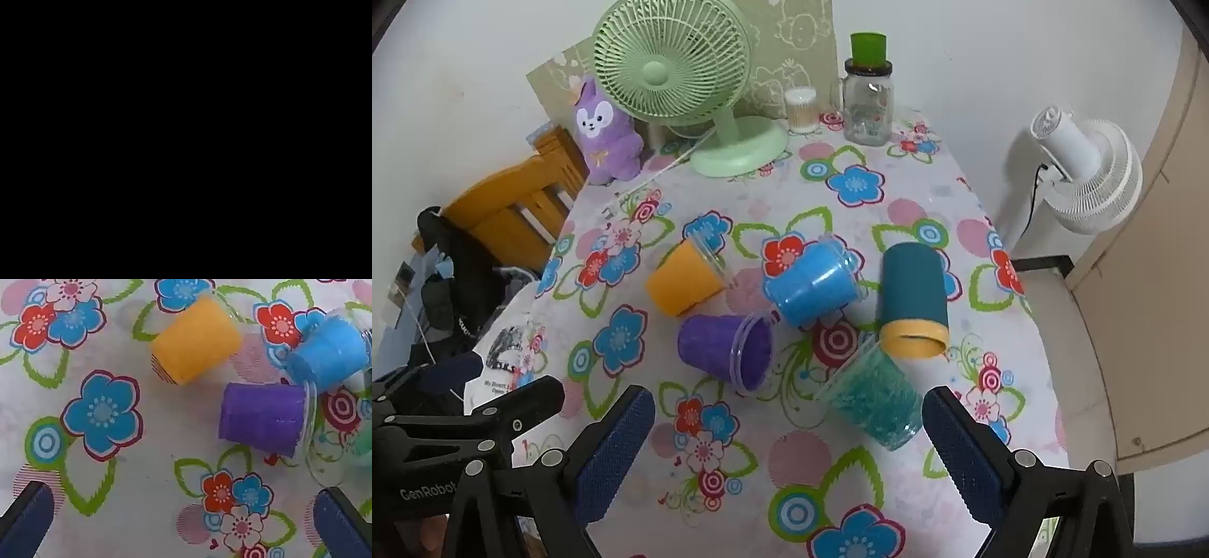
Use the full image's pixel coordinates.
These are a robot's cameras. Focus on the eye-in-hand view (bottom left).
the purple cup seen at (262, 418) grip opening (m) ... 0.072
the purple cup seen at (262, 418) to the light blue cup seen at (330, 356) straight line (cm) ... 10.3
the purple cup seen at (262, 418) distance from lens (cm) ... 26.4
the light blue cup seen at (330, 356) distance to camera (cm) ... 29.3
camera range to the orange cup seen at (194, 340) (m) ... 0.293
